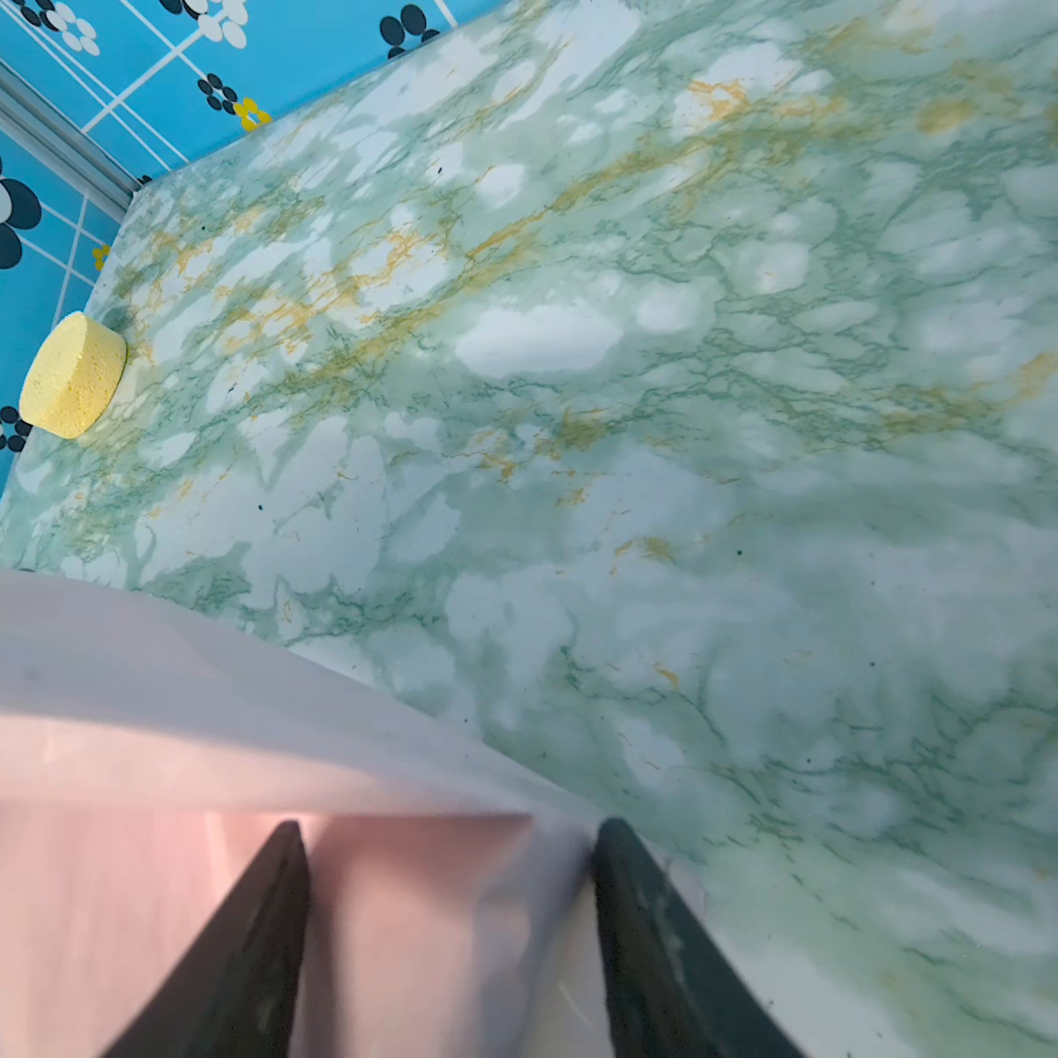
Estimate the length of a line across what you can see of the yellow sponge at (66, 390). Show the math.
Actual span: about 9.5 cm
Opposite edges: (47, 430), (100, 324)
Apparent span = sqrt((100 - 47)^2 + (430 - 324)^2) = 119 px
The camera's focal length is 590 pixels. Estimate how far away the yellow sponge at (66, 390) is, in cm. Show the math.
Depth = focal length * actual span / apparent span = 590 * 9.5 / 119 = 47.1 cm
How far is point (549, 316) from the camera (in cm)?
27.3
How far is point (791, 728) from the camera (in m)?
0.173
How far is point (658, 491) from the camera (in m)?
0.218
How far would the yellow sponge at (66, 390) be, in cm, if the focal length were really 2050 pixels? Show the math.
Depth = focal length * actual span / apparent span = 2050 * 9.5 / 119 = 163.7 cm
